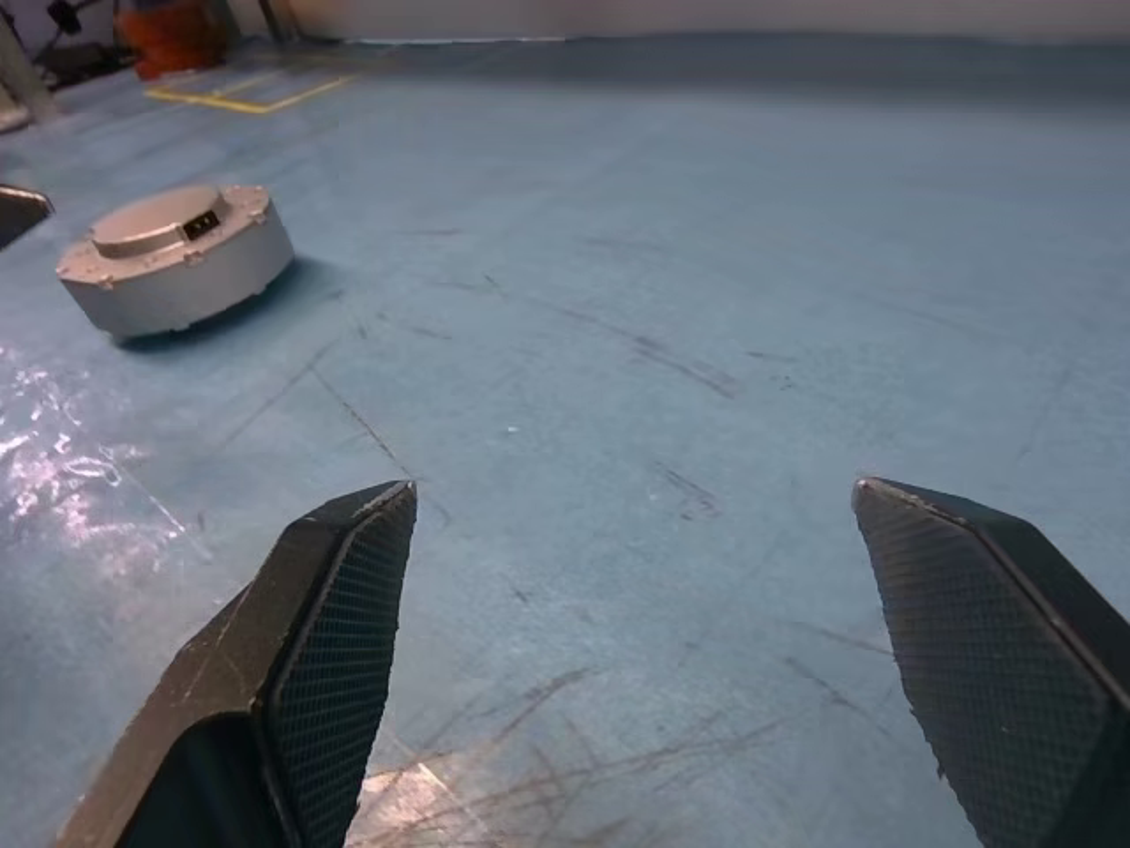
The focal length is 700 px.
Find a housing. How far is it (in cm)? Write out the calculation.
Pixel: (179, 264)
Opposite edges: (74, 300), (278, 215)
Span in pixels = √((278 - 74)² + (300 - 215)²) = 221 px
Real span ≈ 9.2 cm
Distance = focal length · real span / span in pixels = 700 · 9.2 / 221 = 29.1 cm
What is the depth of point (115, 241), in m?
0.29
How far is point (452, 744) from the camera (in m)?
0.14
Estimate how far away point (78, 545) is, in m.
0.21
